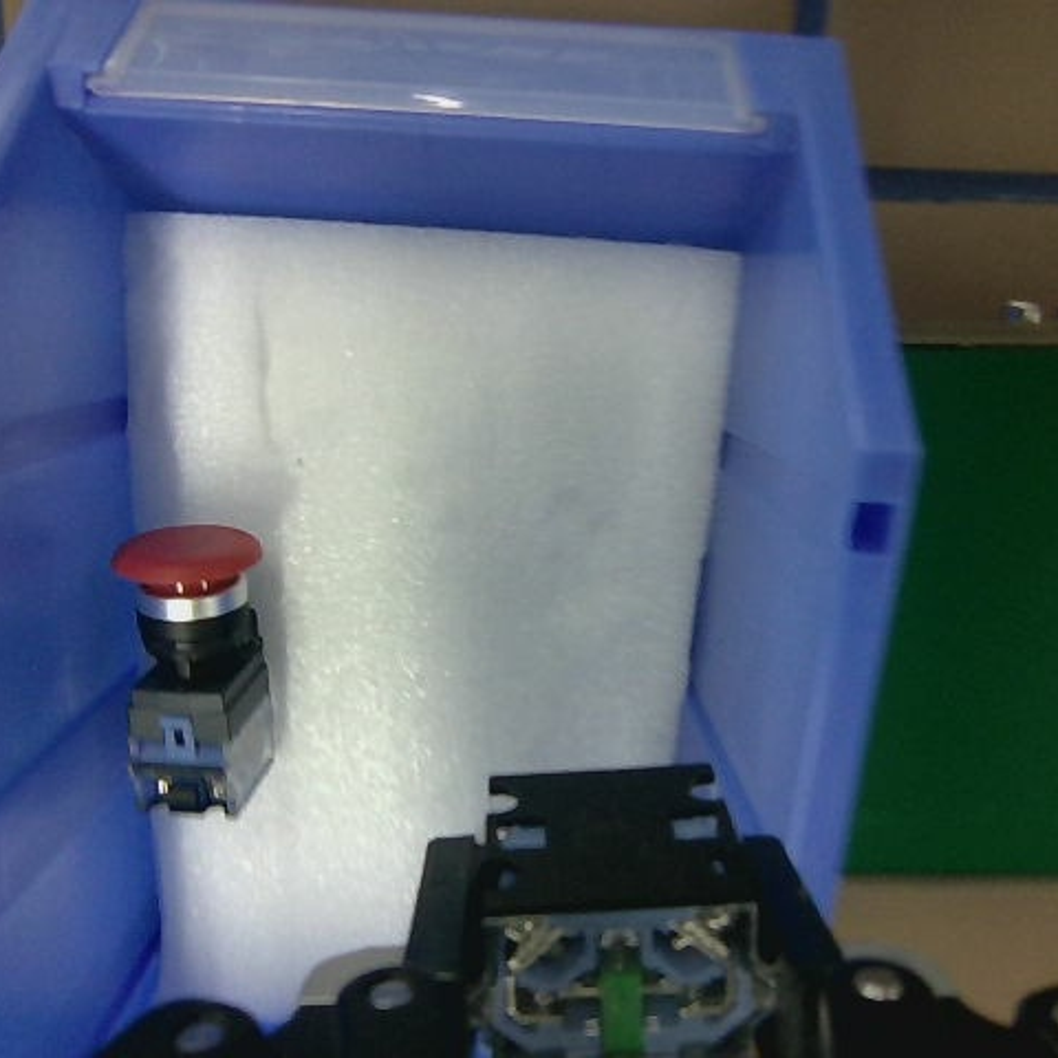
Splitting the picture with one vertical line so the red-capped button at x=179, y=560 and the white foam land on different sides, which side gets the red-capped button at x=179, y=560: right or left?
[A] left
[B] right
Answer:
[A] left
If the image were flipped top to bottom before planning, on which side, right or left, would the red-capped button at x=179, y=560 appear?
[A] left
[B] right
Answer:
[A] left
